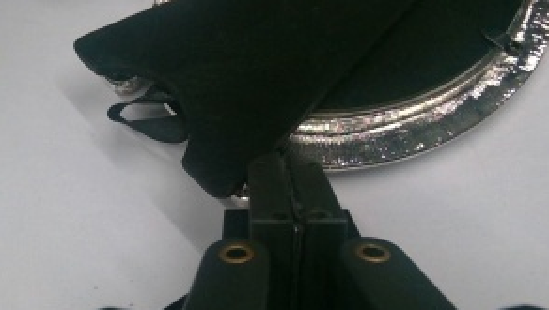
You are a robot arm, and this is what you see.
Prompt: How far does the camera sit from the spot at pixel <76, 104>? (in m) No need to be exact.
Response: The spot at pixel <76, 104> sits about 0.13 m away.

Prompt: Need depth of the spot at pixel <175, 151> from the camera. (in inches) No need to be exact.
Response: Roughly 4 in from the viewpoint.

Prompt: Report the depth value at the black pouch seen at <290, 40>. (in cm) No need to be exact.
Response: About 12 cm from the camera.

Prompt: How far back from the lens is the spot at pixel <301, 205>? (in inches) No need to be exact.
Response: It's 3 in away.

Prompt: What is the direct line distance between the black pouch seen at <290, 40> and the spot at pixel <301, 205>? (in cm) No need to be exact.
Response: I'd say 6 cm.

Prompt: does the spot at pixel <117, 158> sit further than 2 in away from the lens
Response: yep

